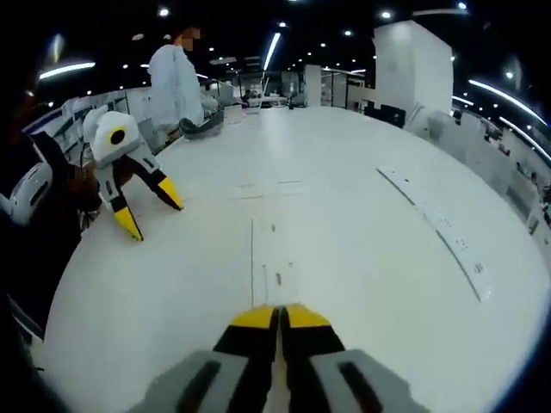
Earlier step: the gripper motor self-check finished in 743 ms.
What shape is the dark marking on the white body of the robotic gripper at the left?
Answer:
a round dot
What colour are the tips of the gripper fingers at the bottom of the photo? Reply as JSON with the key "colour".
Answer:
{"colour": "yellow"}
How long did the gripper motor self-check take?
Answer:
The gripper motor self-check took 743 ms.
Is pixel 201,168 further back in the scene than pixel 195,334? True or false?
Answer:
True.
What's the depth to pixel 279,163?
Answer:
Around 31.8 cm.
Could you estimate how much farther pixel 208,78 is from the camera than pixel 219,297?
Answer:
Around 412.1 cm.
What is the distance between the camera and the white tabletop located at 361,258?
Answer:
Around 15.1 cm.
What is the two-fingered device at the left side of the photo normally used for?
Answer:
gripping and picking up objects
